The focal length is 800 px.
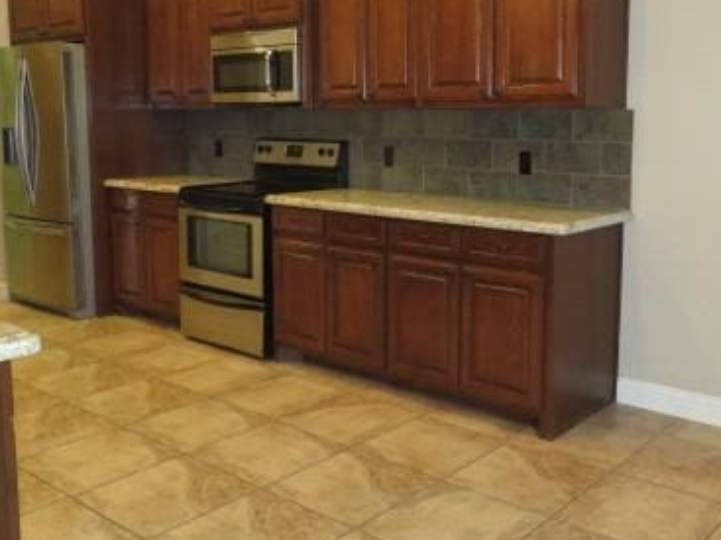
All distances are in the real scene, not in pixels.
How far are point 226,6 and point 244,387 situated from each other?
6.89 feet

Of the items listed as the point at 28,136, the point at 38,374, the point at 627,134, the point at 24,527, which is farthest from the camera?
the point at 28,136

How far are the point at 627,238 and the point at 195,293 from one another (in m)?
2.43

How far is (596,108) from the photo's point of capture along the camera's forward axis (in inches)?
135

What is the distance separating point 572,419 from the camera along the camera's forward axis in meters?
3.36

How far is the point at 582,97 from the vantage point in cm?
312

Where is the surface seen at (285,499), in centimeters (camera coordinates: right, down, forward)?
(-24, 78, 282)

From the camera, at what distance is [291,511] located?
9.00 ft

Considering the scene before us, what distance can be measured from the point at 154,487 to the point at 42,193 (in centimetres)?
296

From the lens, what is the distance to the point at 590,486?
284 cm

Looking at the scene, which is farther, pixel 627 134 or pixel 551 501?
pixel 627 134

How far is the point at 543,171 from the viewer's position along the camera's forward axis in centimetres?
368

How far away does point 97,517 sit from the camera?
2.75m

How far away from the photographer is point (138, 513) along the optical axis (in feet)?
9.10

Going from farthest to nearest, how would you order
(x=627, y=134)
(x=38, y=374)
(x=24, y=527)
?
1. (x=38, y=374)
2. (x=627, y=134)
3. (x=24, y=527)

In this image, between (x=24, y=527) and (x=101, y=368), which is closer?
(x=24, y=527)

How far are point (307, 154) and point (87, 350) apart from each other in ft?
5.34

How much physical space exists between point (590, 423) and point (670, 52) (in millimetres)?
1629

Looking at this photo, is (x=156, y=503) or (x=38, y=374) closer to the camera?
(x=156, y=503)

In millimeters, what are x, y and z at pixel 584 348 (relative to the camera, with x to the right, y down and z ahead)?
(961, 336, 3371)

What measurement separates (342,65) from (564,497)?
2.36 meters

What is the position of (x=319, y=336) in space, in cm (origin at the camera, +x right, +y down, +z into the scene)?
(-20, 33, 407)

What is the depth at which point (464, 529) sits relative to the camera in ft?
8.49
